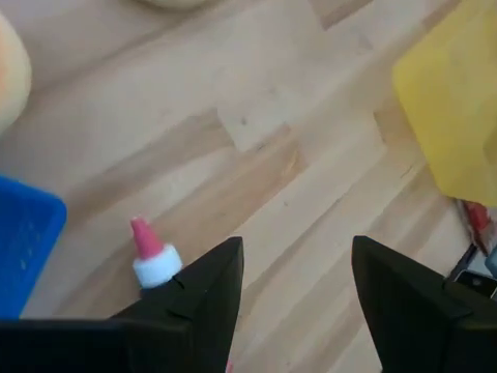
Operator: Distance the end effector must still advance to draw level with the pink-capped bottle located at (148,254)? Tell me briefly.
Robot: The pink-capped bottle located at (148,254): 7.8 cm.
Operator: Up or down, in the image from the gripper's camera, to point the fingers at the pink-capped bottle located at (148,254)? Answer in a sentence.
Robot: Move down in the image.
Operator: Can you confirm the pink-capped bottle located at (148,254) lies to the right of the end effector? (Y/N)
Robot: N
